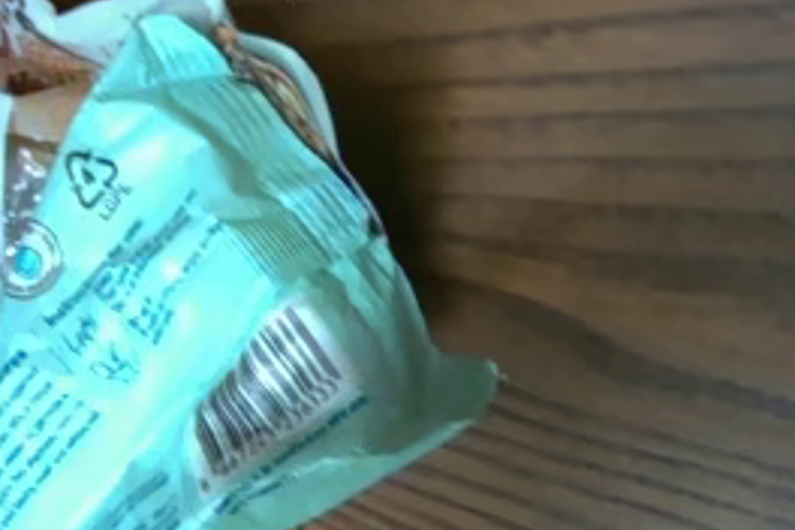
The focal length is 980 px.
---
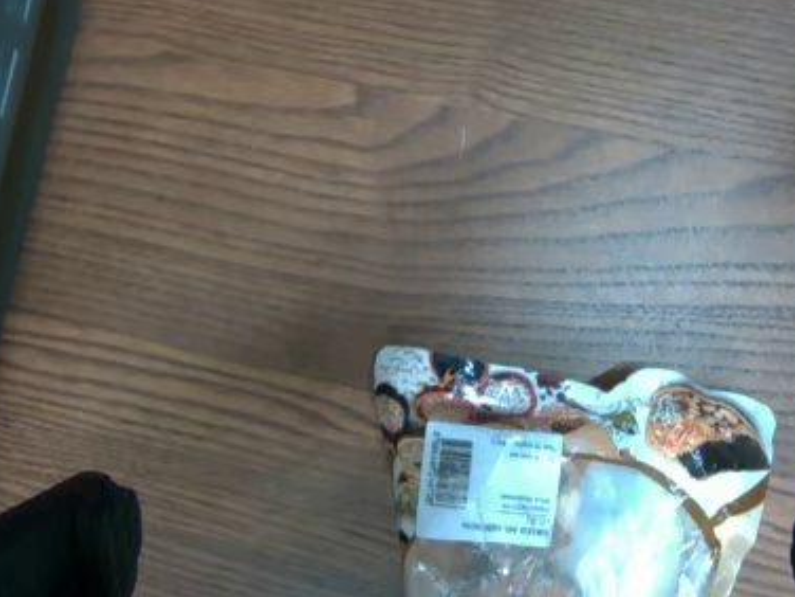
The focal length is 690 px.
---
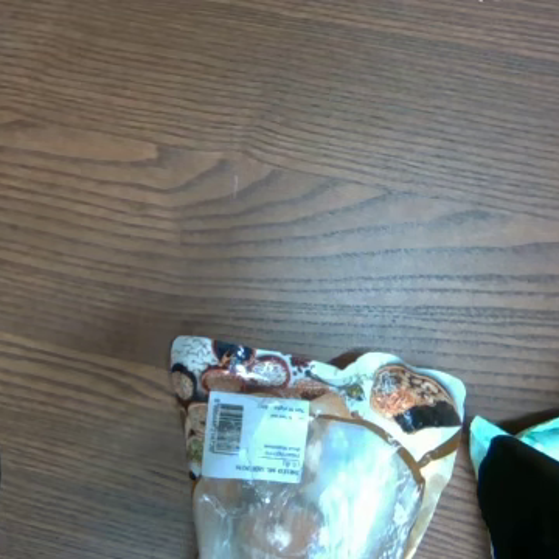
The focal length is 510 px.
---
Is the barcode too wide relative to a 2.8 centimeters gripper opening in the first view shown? Nope.
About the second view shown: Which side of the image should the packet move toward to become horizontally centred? left
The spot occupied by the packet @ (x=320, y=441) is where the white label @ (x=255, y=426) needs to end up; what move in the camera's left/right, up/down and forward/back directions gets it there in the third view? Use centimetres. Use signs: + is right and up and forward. (+3.3, -1.1, +1.0)
